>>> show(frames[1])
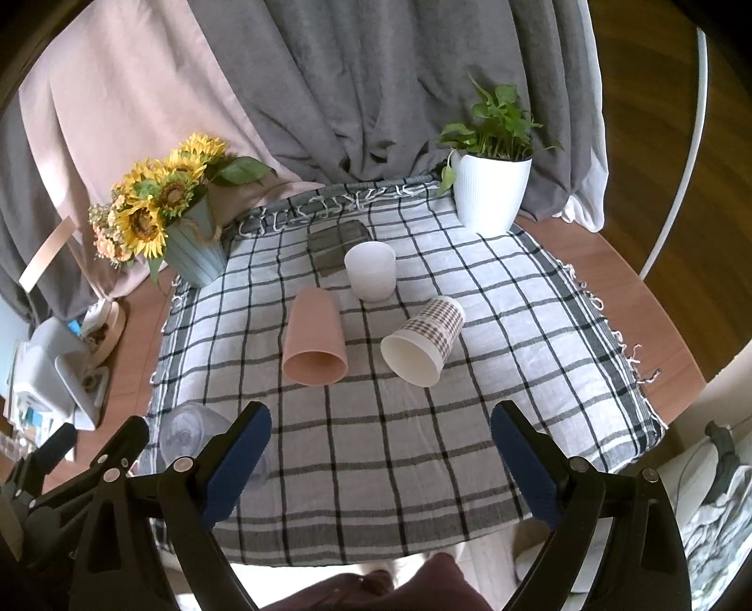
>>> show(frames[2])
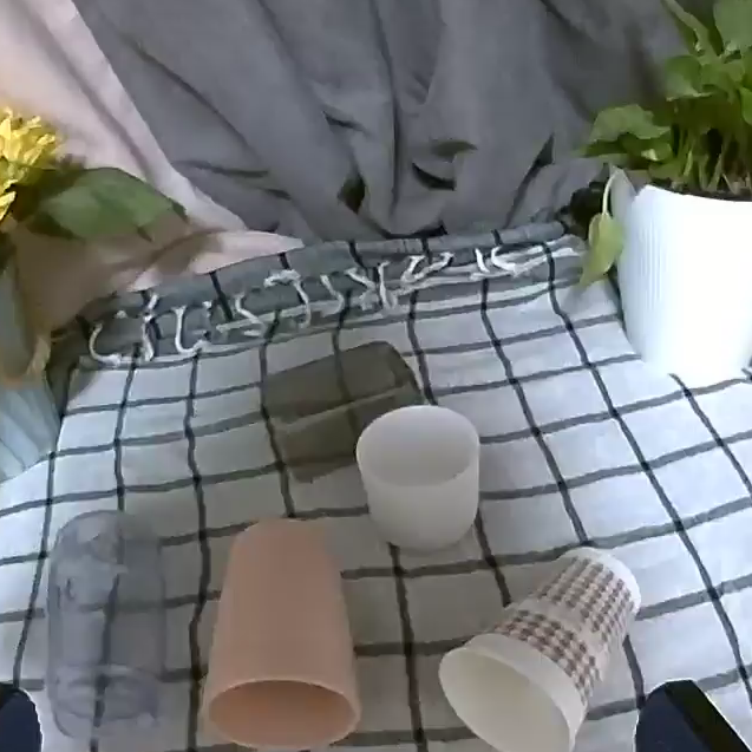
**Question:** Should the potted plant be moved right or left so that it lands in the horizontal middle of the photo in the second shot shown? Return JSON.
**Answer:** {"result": "left"}

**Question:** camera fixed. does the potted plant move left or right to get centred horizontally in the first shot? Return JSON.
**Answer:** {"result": "right"}

